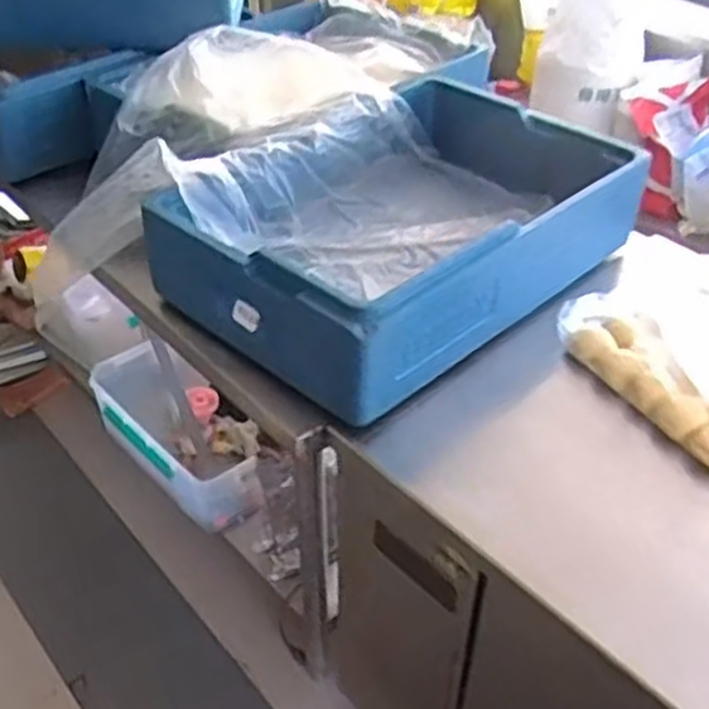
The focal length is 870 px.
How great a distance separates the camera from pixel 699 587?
1041mm

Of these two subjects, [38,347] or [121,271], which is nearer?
[121,271]

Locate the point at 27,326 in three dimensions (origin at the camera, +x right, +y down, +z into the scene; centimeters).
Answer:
(-94.3, -8.2, 247.1)

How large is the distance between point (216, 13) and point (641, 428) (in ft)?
4.056

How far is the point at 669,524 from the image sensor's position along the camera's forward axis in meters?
1.114

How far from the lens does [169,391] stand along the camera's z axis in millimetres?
2075

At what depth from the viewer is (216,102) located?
1692 mm

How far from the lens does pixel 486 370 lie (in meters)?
1.351

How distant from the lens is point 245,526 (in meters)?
1.872

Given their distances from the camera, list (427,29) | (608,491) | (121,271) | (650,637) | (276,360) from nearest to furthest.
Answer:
(650,637)
(608,491)
(276,360)
(121,271)
(427,29)

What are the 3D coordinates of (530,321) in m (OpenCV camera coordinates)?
(0.282, -0.053, 1.415)

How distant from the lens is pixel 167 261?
4.465ft

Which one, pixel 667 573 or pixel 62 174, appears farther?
pixel 62 174

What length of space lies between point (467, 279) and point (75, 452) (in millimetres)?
1562

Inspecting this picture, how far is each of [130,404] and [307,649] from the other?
710mm

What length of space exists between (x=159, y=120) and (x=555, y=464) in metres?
0.974

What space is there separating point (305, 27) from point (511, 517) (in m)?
1.490

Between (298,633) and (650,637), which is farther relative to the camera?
(298,633)

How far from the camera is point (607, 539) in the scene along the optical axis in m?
1.089

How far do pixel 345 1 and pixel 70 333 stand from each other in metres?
1.086

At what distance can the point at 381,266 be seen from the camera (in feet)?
4.785

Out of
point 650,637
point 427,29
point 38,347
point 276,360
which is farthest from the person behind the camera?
point 38,347

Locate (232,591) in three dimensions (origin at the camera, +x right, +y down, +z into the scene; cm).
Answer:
(-26.9, 52.2, 188.6)
